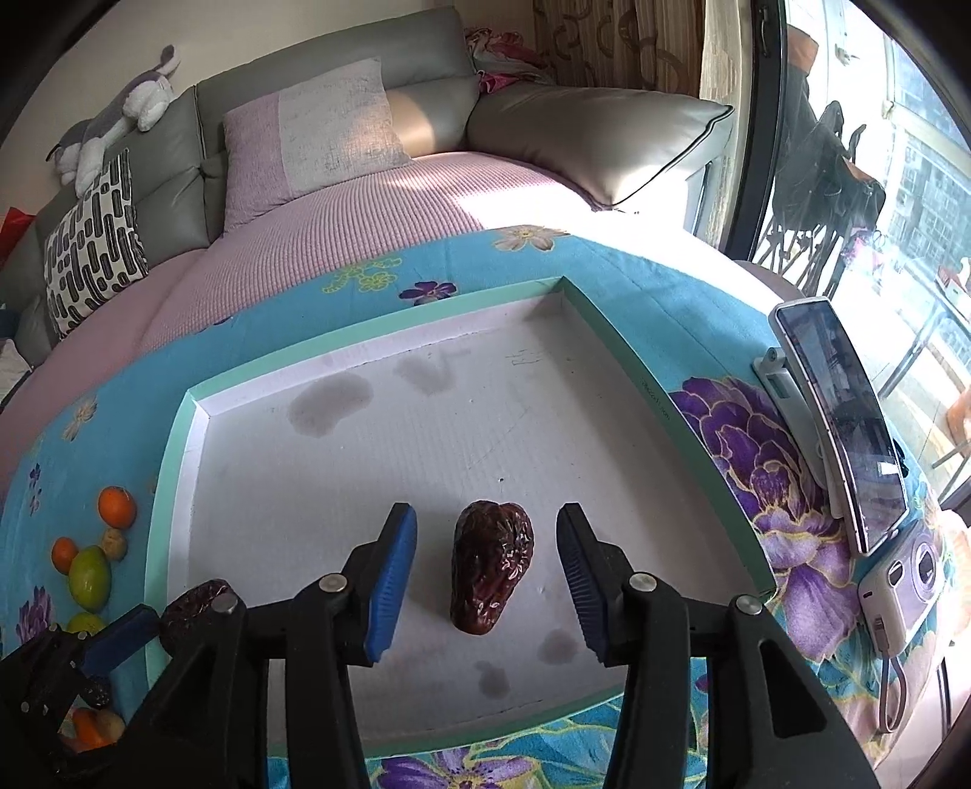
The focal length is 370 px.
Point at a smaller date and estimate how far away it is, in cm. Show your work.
Position in the image: (492, 566)
Edge pixels: (451, 564), (526, 572)
Size in pixels = √((526 − 451)² + (572 − 564)²) = 75 px
Physical size ≈ 2.9 cm
Distance = focal length × physical size / size in pixels = 370 × 2.9 / 75 = 14.3 cm
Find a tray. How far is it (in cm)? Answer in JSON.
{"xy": [668, 419], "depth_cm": 17.2}
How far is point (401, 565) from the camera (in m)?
0.095
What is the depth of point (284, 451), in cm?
20.5
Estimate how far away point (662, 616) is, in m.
0.062
